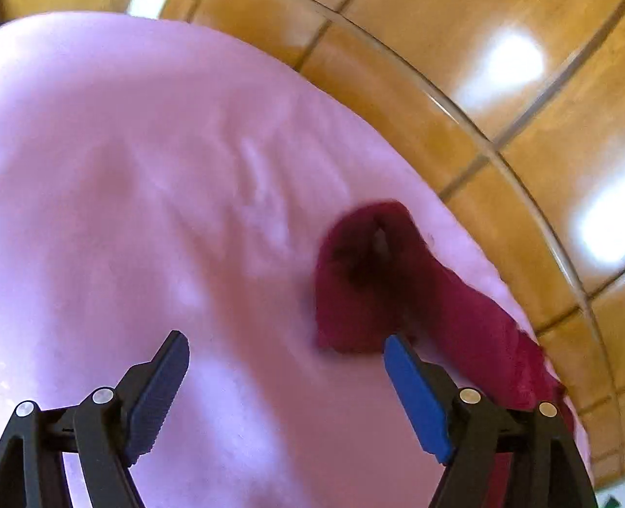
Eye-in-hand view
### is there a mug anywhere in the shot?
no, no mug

### Say whether the pink sheet at (118, 201) sits closer to the lens than point (54, 302) does. Write 1 for yes and 0 for no.
0

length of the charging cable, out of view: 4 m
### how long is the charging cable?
The charging cable is 4 m long.

### What's the as-the-crow-flies distance from point (274, 160) to the pink sheet at (118, 201) in mm?
139

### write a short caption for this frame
A robot gripper reaches toward a dark red fabric item lying on a shiny pink sheet.

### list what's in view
gripper fingers, pink sheet, dark red fabric, tiled floor

